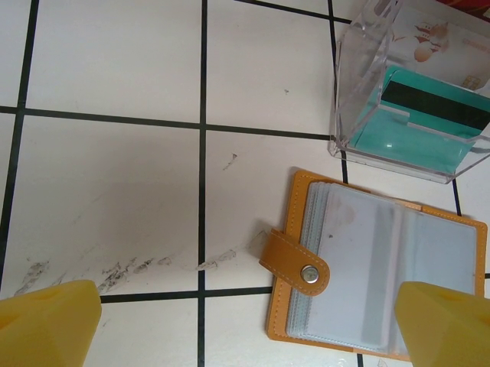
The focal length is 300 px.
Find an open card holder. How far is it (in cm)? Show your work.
Position in the image: (383, 284)
Opposite edges: (350, 351), (393, 199)
Size in pixels = sqrt((393 - 350)^2 + (351 - 199)^2) = 158 px
Physical size: about 10.1 cm
Distance = focal length * physical size / size in pixels = 300 * 10.1 / 158 = 19.2 cm
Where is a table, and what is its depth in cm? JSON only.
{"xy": [115, 76], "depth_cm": 18.1}
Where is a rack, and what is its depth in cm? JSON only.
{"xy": [348, 76], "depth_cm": 21.0}
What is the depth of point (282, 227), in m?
0.191
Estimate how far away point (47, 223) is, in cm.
15.6
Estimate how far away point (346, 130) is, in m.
0.203
